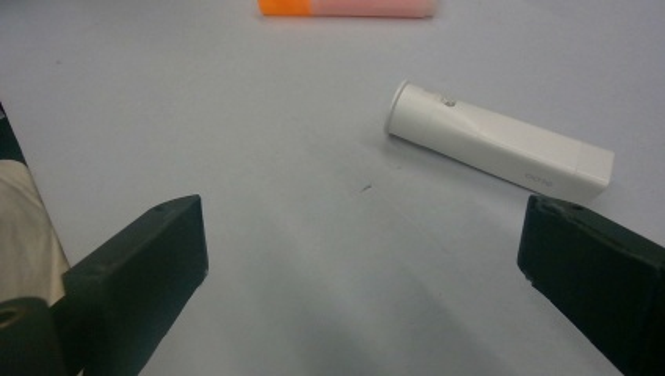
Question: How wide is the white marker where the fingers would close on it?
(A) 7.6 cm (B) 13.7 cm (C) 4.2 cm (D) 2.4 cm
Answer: (D) 2.4 cm

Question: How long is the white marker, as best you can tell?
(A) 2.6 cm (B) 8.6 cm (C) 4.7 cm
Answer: (B) 8.6 cm

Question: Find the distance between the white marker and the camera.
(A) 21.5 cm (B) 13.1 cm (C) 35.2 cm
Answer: (B) 13.1 cm

